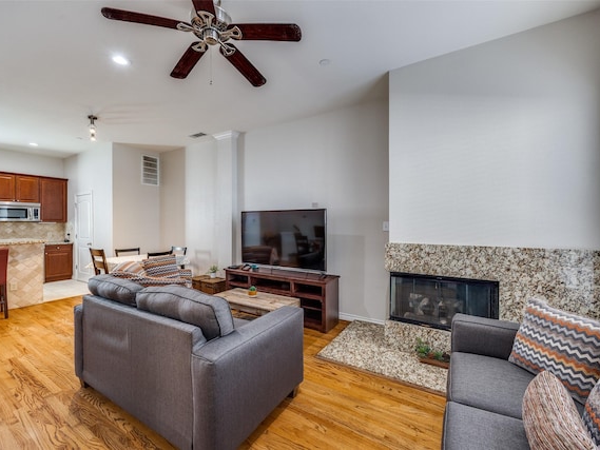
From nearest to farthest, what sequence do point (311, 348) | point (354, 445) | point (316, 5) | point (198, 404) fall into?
point (198, 404), point (354, 445), point (316, 5), point (311, 348)

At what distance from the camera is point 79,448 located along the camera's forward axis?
1.55 m

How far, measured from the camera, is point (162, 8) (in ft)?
6.51

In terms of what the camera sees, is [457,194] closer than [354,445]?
No

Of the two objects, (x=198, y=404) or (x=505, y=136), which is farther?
(x=505, y=136)

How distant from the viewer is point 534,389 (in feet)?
3.37

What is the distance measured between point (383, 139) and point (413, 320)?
213cm

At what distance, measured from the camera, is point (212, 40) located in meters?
1.79

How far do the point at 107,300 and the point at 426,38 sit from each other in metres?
3.22

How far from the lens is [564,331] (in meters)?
1.41

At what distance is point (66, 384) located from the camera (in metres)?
2.16

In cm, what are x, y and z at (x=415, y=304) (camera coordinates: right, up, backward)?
(115, -79, -282)

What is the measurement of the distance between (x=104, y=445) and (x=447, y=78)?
3768 mm

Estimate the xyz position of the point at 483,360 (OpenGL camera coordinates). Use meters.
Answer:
(1.05, -0.78, -1.64)

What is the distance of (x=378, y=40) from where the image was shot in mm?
2387

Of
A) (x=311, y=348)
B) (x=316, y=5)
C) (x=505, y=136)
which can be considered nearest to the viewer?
(x=316, y=5)

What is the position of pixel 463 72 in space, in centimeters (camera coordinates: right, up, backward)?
(147, 138, -258)

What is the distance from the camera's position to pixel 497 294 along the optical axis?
2447 mm

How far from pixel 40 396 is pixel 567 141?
4417 millimetres

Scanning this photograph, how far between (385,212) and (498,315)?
5.11 ft

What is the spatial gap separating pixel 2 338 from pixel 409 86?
5.10m

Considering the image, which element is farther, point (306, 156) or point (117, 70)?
point (306, 156)

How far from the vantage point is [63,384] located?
216 centimetres
